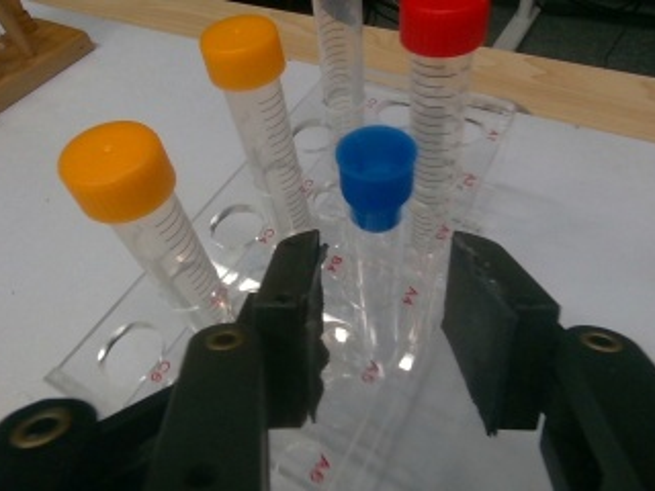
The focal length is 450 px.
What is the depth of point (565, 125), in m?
0.258
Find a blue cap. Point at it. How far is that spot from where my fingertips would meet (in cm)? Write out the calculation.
Where the fingertips would meet: at (376, 279), depth ≈ 11.2 cm
Blue cap: at (375, 150), depth ≈ 8.6 cm
Forward = object depth - fingertip depth = 8.6 - 11.2 = -2.6 cm
Right of the fingertips ≈ -0.2 cm
Down from the fingertips ≈ -2.7 cm
Distance = sqrt(forward^2 + right^2 + down^2) = sqrt((-2.6)^2 + (-0.2)^2 + (-2.7)^2) = 3.8 cm
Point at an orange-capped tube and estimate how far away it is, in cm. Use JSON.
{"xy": [117, 174], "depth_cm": 8.7}
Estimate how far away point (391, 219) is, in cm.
9.0
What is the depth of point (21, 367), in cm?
19.8
